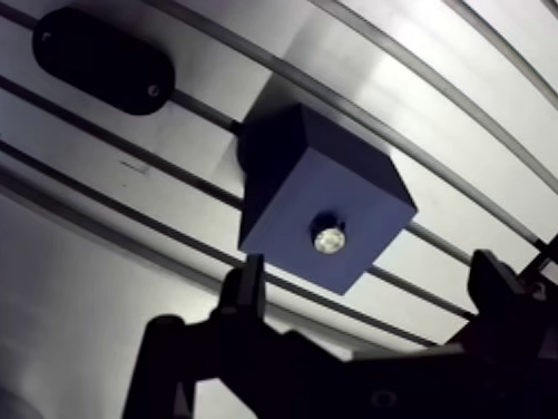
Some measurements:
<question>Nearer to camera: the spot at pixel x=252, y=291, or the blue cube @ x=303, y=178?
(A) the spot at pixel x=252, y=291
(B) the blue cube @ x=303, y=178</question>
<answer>A</answer>
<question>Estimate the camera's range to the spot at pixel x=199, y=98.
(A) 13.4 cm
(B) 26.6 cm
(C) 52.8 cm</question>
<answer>B</answer>
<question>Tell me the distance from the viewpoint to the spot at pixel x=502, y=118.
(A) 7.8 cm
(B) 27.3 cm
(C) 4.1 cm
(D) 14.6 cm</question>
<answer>B</answer>
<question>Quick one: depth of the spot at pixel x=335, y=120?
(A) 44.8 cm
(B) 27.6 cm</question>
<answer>B</answer>
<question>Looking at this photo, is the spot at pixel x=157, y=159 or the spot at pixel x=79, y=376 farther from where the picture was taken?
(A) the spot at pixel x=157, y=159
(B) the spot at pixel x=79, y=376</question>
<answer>B</answer>
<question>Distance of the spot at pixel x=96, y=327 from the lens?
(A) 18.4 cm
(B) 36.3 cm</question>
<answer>B</answer>
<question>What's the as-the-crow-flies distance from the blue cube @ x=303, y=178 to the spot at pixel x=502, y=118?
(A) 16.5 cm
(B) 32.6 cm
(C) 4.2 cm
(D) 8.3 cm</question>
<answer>A</answer>
